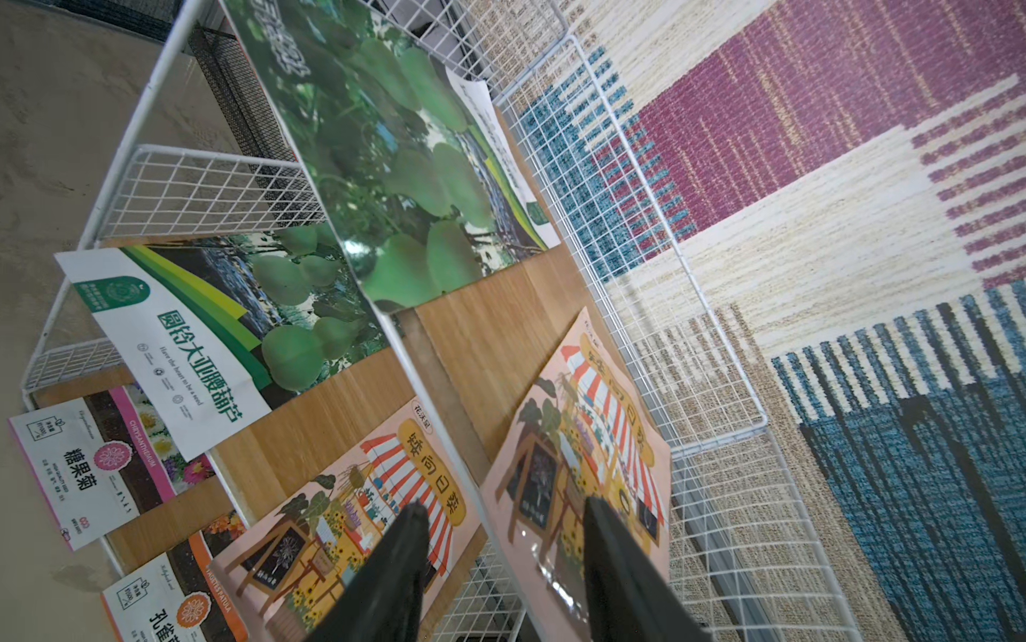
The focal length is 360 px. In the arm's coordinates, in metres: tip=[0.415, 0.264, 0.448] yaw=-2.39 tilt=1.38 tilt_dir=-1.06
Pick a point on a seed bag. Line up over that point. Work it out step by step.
Seed bag: pixel (589, 440)
Where the gripper would land: (226, 603)
Offset right in the picture ≈ 0.069 m
Offset up in the picture ≈ 0.053 m
Picture right, in the arm's axes = (cos(yaw), sin(yaw)) = (cos(-2.39), sin(-2.39)) = (-0.731, -0.683)
Picture up, in the arm's axes = (-sin(yaw), cos(yaw)) = (0.683, -0.731)
Move = offset right * picture right + offset up * picture up = 0.069 * (-0.731, -0.683) + 0.053 * (0.683, -0.731) = (-0.014, -0.086) m
Goal = tip + move = (0.415, 0.264) + (-0.014, -0.086) = (0.401, 0.178) m
Length of the move = sqrt((-0.014)^2 + (-0.086)^2) = 0.087 m
Lined up before moving (within 0.02 m)? 0.087 >= 0.02, so no
